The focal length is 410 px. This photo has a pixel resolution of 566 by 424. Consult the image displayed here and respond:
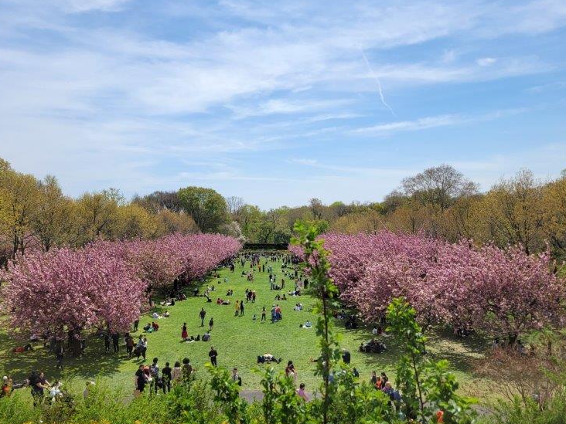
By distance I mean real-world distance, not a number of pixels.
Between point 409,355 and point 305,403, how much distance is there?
2.22 m

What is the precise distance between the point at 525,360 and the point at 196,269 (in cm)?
3929

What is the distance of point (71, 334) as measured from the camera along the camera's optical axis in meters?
22.6

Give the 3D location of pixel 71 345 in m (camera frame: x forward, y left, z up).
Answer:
(23.65, 12.11, -7.66)

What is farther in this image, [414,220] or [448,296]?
[414,220]

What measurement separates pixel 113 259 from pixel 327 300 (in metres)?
27.0

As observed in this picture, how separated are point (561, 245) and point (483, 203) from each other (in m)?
11.6

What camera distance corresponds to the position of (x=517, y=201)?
114ft

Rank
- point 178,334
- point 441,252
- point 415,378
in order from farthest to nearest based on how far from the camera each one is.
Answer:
point 441,252 → point 178,334 → point 415,378

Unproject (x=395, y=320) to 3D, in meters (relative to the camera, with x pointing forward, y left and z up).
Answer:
(6.43, -1.73, -1.67)

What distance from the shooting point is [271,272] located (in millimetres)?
63839

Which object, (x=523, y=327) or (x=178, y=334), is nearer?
(x=523, y=327)

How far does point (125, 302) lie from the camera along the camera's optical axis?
2312 cm

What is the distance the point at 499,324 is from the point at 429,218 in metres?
39.0

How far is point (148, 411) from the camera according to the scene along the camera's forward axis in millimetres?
12346

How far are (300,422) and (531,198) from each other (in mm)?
34536

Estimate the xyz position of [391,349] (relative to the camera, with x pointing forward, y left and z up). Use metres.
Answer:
(24.99, -6.47, -8.21)

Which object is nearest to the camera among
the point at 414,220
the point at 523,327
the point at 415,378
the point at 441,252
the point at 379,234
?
the point at 415,378

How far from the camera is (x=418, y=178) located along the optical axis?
7953 cm

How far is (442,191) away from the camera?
75819 millimetres

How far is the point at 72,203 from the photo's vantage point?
49.4 metres

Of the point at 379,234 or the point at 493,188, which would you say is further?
the point at 379,234

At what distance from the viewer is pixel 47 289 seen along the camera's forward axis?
2167 cm
